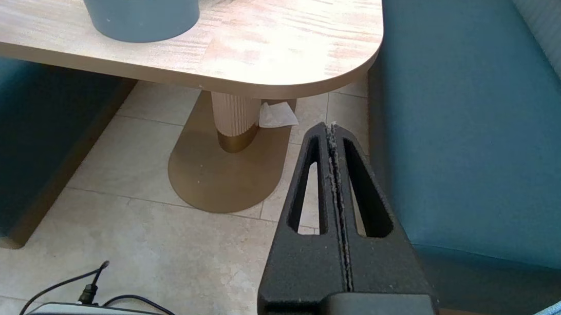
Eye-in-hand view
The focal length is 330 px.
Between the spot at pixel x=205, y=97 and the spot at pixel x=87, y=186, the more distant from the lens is the spot at pixel x=205, y=97.
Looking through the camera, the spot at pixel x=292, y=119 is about 49 inches away.
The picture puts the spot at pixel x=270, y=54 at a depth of 14 inches.
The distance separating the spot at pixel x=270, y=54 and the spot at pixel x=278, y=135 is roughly 34 inches.
